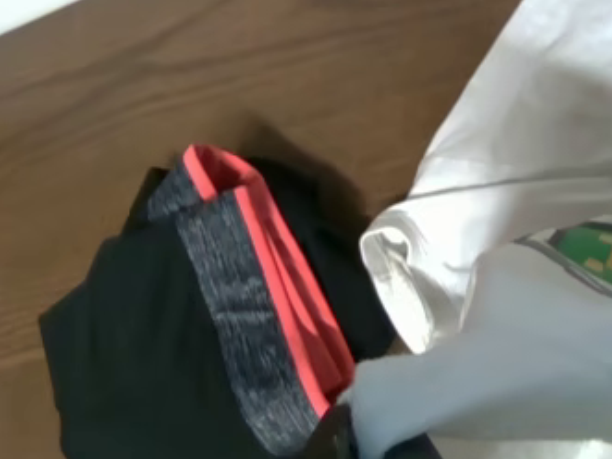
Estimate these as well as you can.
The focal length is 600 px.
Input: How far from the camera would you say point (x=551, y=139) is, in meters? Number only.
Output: 0.382
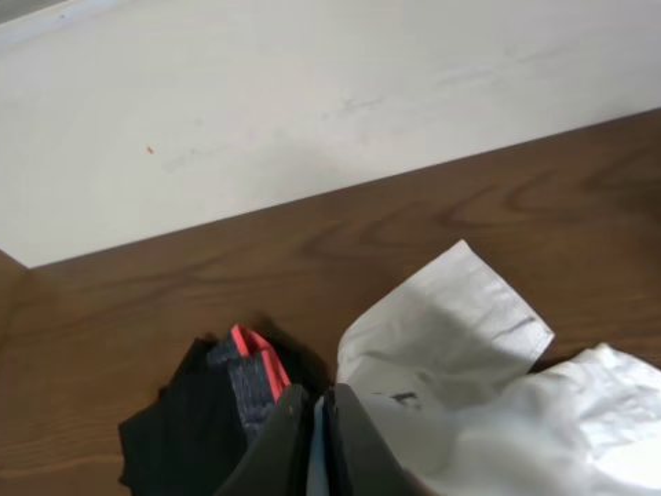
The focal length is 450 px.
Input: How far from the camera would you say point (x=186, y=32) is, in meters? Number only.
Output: 0.488
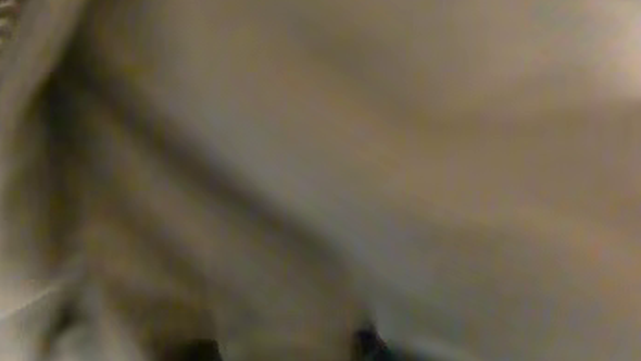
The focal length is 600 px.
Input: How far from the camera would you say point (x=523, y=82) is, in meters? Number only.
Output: 0.090
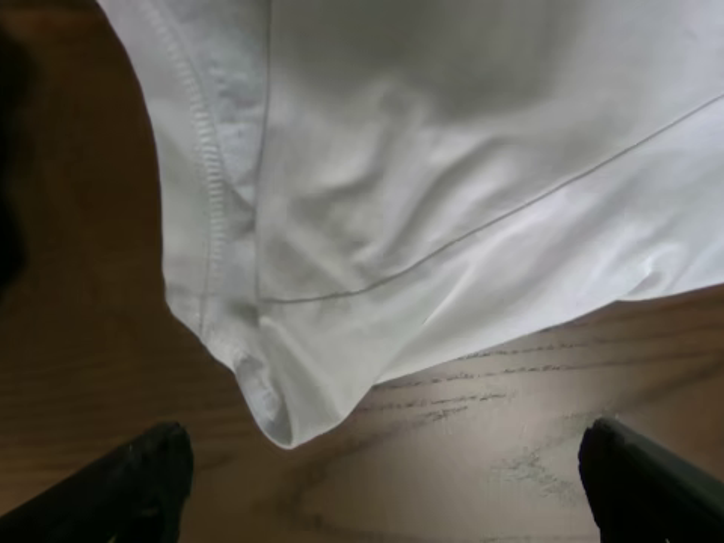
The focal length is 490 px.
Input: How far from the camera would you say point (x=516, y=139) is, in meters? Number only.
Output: 0.167
